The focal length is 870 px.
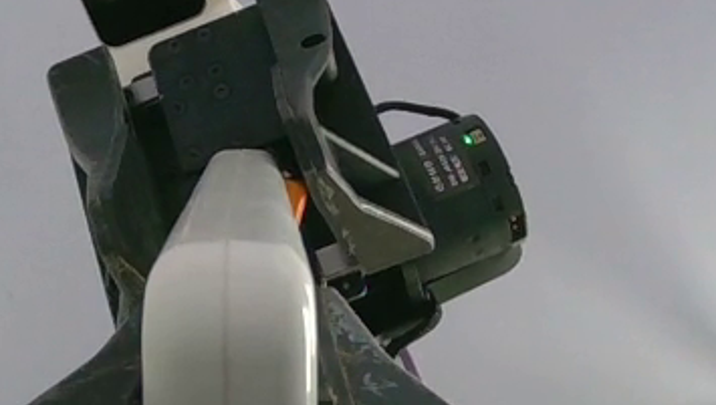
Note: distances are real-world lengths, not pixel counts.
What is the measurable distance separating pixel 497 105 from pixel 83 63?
2.072 feet

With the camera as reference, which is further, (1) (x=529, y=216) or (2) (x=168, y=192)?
(1) (x=529, y=216)

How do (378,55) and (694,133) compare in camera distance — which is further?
(694,133)

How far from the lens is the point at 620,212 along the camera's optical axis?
916 mm

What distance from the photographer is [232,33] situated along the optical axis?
0.28 m

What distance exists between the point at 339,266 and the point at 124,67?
11.1 centimetres

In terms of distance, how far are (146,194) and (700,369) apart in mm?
895

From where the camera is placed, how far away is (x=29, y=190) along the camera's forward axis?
2.545ft

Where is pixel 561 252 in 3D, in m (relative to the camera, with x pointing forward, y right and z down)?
(0.913, 0.205, 0.051)

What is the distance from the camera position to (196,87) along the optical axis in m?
0.27

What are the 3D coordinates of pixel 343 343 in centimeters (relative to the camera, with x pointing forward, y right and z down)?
(11.9, -0.2, 1.9)

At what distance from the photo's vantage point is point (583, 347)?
3.113 ft

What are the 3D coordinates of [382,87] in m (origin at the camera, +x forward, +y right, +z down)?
(0.833, 0.021, -0.110)

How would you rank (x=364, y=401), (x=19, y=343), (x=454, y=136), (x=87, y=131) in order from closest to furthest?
(x=364, y=401)
(x=87, y=131)
(x=454, y=136)
(x=19, y=343)

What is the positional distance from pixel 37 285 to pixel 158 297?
30.50 inches

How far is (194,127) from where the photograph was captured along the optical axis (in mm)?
266

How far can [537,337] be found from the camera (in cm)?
93.3

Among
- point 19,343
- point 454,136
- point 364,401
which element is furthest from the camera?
point 19,343

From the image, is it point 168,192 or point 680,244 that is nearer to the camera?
point 168,192

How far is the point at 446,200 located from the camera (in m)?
0.33

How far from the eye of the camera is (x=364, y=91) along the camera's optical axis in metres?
0.26

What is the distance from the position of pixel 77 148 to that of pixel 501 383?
2.529 feet

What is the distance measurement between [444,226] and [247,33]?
0.355ft
